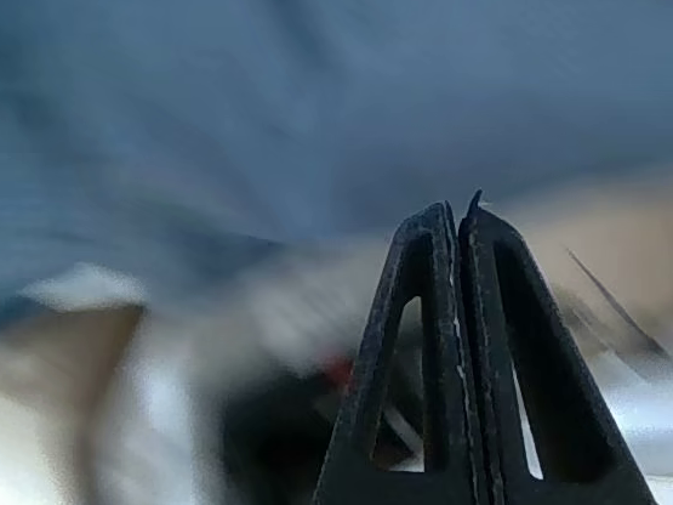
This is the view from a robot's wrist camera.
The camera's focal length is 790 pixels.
<question>which is deeper the spot at pixel column 461, row 75 or the spot at pixel column 176, row 160</question>
<answer>The spot at pixel column 461, row 75</answer>
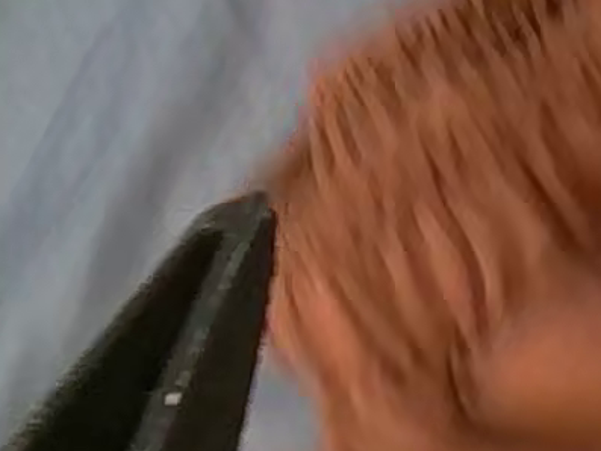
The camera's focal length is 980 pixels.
<question>which is deeper the spot at pixel column 133, row 195 or the spot at pixel column 572, row 8</question>
<answer>The spot at pixel column 133, row 195</answer>
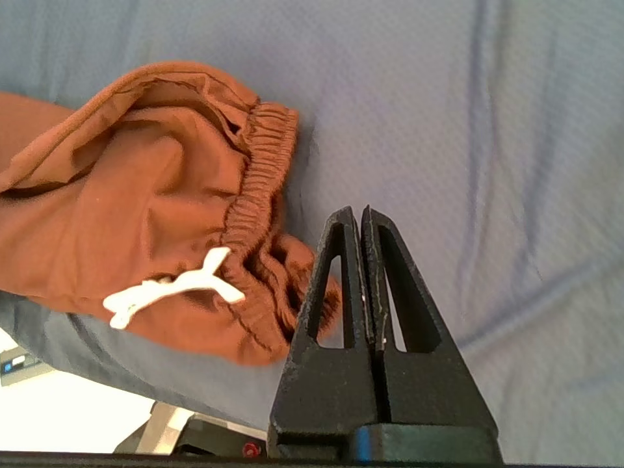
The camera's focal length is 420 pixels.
<question>which is deeper the spot at pixel column 128, row 279 or the spot at pixel column 64, row 320</question>
<answer>The spot at pixel column 64, row 320</answer>
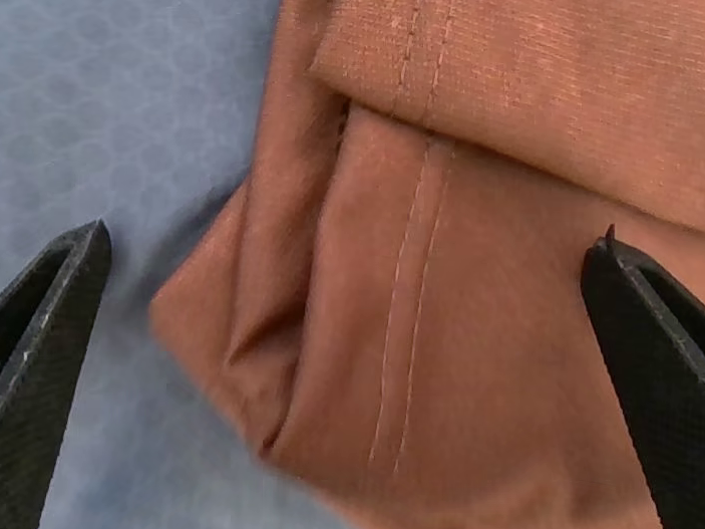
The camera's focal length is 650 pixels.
<question>which is deeper the spot at pixel column 169, row 415 or the spot at pixel column 659, row 67</question>
<answer>The spot at pixel column 169, row 415</answer>
